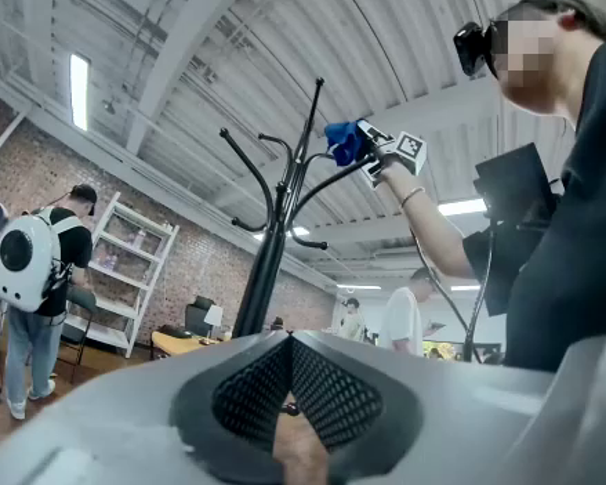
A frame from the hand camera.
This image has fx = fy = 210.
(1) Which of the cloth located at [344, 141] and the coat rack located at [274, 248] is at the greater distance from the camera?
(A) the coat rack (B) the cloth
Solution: B
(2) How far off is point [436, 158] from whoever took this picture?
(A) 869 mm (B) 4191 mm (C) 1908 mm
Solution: C
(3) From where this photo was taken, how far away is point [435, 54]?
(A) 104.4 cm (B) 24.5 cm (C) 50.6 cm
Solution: A
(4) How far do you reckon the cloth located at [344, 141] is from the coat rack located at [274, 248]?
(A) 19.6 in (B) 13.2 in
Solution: B
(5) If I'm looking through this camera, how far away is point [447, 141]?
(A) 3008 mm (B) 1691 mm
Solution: B
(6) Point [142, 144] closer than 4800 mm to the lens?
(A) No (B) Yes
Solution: B
